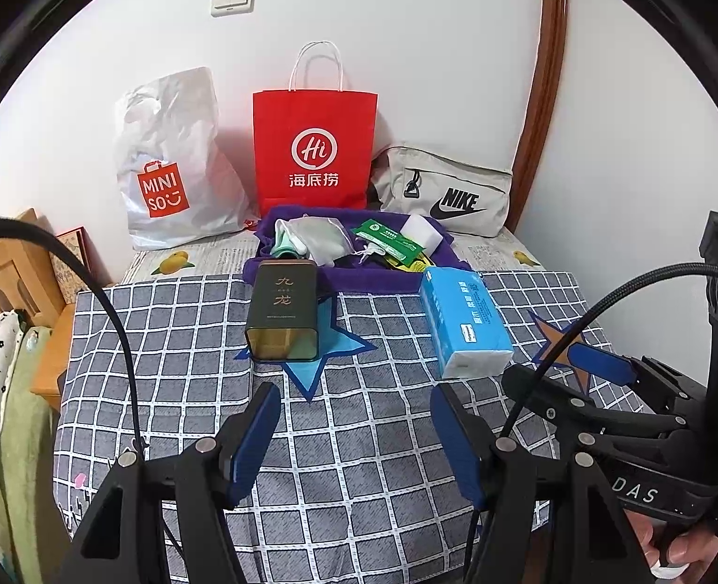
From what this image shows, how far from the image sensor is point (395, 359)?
0.343 meters

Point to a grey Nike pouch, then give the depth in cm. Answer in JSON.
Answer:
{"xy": [447, 195], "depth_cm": 57.2}

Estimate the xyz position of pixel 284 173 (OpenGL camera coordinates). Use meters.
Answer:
(-0.143, 0.232, -0.511)

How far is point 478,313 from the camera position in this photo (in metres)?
0.338

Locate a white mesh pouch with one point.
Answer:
(321, 240)

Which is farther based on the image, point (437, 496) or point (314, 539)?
point (437, 496)

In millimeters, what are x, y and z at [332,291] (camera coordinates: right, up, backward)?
(-38, 1, -417)

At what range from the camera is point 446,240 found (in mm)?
519

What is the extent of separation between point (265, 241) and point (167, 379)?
0.260 metres

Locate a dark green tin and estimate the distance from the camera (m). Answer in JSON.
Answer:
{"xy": [283, 312], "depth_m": 0.302}

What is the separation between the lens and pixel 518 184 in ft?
2.429

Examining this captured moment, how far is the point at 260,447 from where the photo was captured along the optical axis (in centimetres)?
8.6

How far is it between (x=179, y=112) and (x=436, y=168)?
0.502m

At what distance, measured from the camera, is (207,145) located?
0.376 meters

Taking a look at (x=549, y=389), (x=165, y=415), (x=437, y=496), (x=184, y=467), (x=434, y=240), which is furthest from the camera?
(x=434, y=240)

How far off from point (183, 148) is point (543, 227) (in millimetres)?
893

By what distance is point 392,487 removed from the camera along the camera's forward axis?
22.8 cm

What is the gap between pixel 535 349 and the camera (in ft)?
1.235

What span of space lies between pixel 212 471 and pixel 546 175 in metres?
0.922

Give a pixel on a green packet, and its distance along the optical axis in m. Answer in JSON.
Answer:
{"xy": [388, 242], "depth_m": 0.473}

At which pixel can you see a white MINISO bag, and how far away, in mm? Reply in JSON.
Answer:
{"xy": [173, 162], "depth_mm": 355}

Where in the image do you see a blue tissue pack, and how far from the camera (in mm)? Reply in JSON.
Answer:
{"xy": [464, 320], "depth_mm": 327}

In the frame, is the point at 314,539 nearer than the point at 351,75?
Yes
